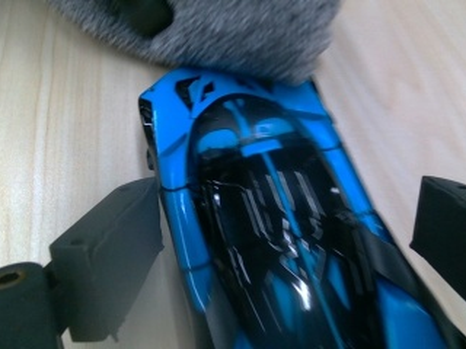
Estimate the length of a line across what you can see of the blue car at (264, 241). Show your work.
True size ≈ 6.2 cm
Opposite edges: (187, 288), (360, 184)
Apparent size = √((360 − 187)² + (288 − 184)²) = 202 px
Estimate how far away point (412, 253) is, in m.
0.10
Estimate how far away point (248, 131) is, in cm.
10.7
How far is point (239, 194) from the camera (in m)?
0.10
